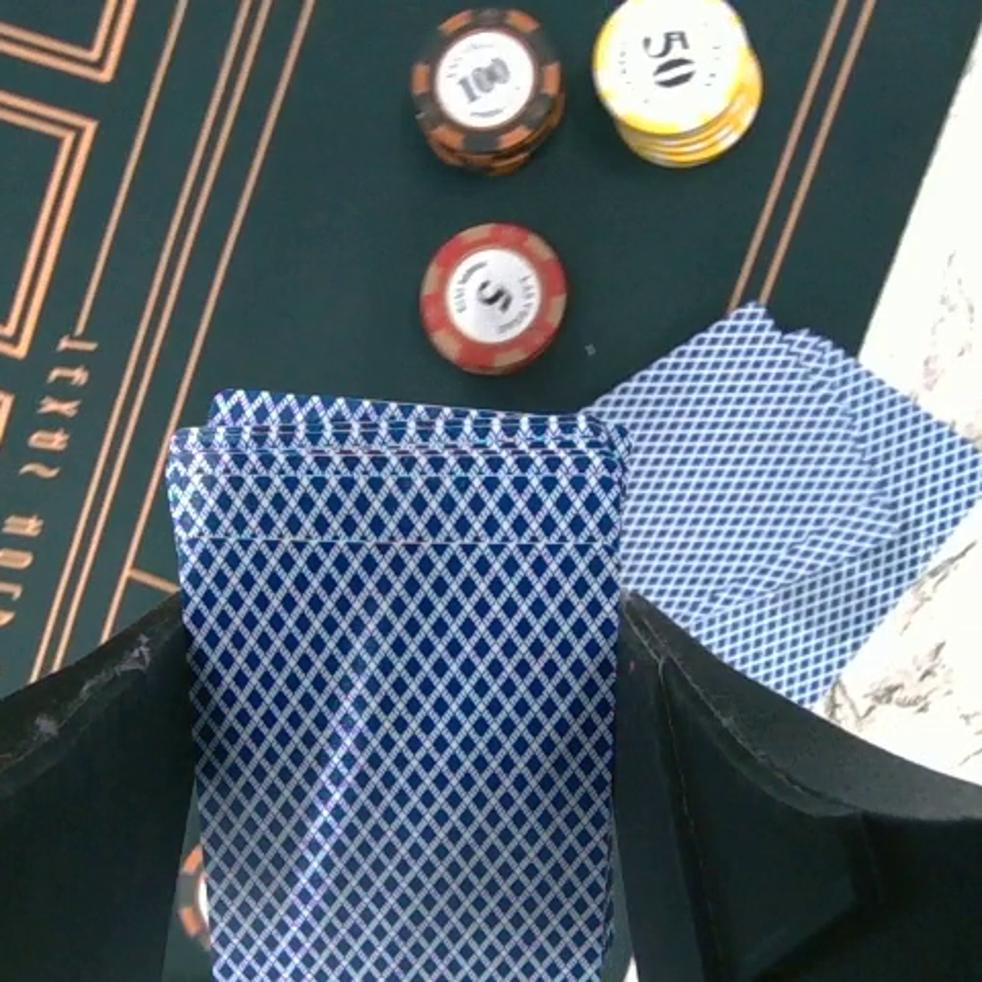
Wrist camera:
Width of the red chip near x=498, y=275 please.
approx. 4.0 cm
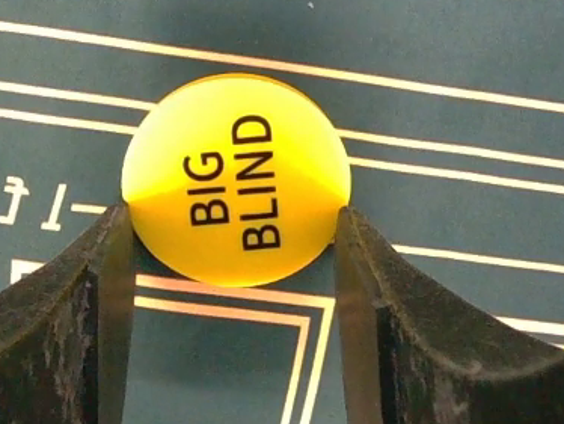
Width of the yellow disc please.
approx. 4.8 cm
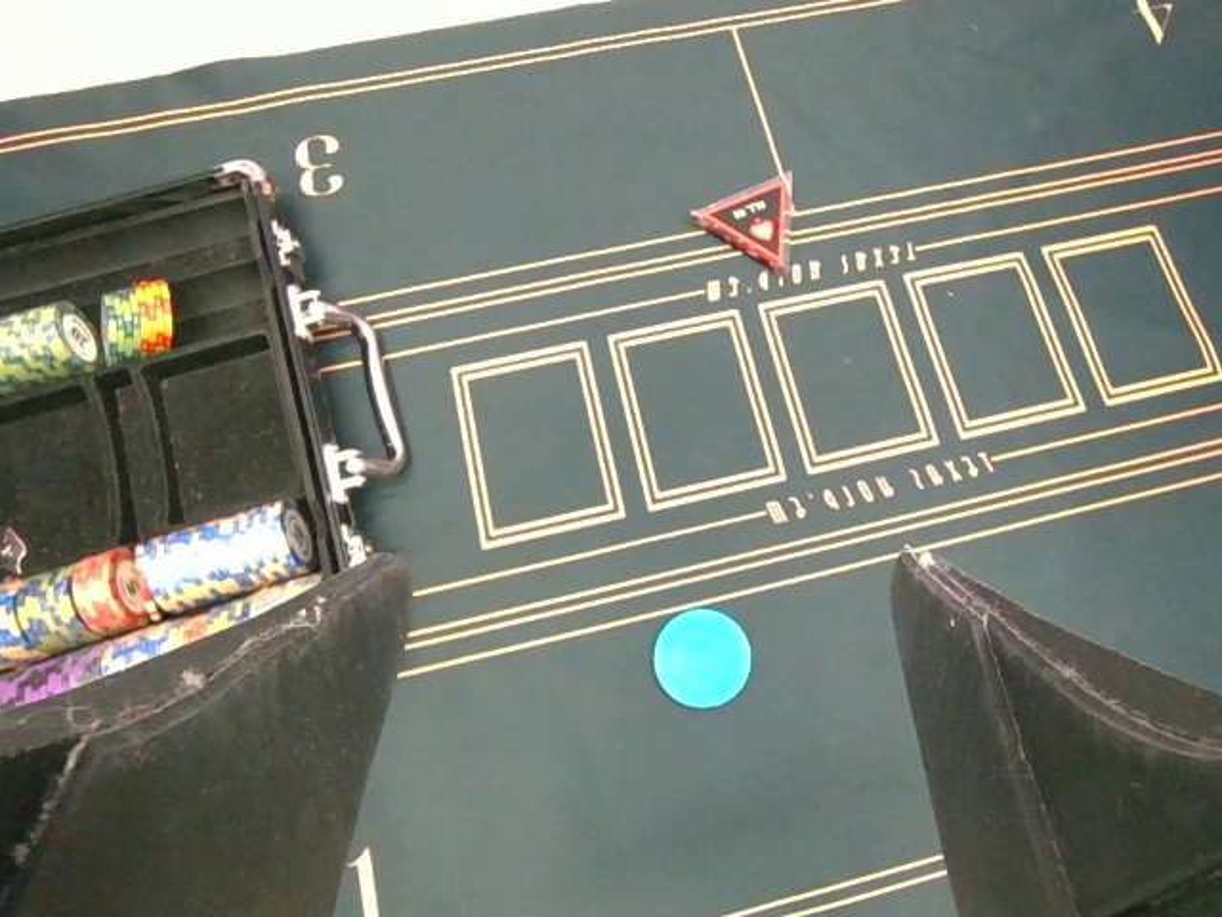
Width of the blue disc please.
approx. 5.1 cm
